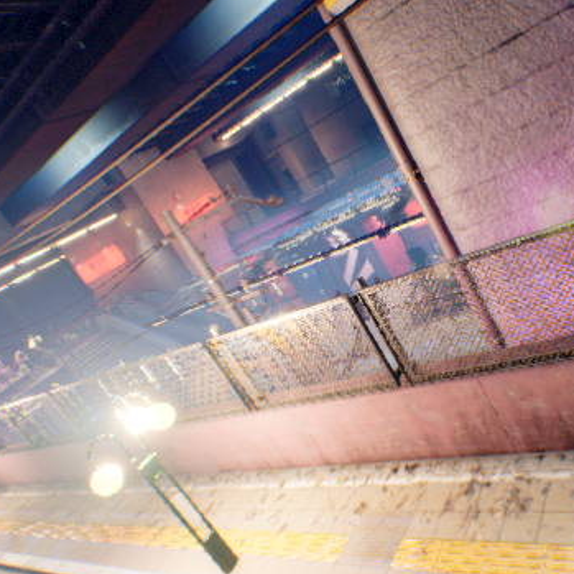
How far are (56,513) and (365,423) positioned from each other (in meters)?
8.24

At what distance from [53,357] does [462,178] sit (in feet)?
123

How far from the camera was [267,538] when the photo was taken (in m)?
6.36

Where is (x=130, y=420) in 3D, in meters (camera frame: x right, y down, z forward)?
(-1.67, 1.50, 6.21)

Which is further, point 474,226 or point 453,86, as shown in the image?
point 474,226

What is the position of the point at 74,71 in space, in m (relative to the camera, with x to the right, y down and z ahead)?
(-5.14, -5.39, 14.58)

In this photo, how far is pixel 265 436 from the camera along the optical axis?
7414mm

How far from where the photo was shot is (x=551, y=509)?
423 cm

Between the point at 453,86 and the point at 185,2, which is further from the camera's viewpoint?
the point at 185,2

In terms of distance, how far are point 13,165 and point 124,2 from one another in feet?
27.8

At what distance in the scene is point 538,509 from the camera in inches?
170

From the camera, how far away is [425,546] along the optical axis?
4.74 metres

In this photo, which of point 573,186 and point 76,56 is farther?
point 76,56

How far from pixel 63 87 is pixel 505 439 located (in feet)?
47.5

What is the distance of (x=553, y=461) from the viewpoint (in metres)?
4.65

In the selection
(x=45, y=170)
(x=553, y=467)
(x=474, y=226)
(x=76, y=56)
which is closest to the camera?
(x=553, y=467)

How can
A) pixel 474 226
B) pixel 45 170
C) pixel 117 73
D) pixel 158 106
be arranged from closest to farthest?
1. pixel 474 226
2. pixel 117 73
3. pixel 158 106
4. pixel 45 170

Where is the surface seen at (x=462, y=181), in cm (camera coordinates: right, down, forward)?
(200, -117, 568)

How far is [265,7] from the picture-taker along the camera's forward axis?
16587mm

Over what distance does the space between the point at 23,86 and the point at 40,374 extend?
23.0 metres

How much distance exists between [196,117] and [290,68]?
8.22m

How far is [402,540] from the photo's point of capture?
196 inches

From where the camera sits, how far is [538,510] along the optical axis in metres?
4.30
